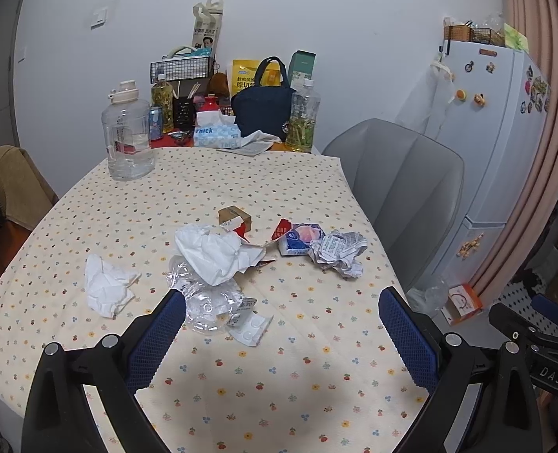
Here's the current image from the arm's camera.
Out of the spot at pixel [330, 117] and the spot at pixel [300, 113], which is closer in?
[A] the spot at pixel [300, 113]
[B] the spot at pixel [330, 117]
A
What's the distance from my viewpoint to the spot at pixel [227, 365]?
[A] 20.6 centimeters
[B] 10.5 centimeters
A
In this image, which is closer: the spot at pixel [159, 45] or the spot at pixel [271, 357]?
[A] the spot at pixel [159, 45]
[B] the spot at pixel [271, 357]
B
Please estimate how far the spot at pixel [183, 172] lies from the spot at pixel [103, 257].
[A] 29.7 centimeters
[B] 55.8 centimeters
A
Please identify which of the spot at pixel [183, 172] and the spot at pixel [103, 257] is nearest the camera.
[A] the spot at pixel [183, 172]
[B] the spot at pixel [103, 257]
B
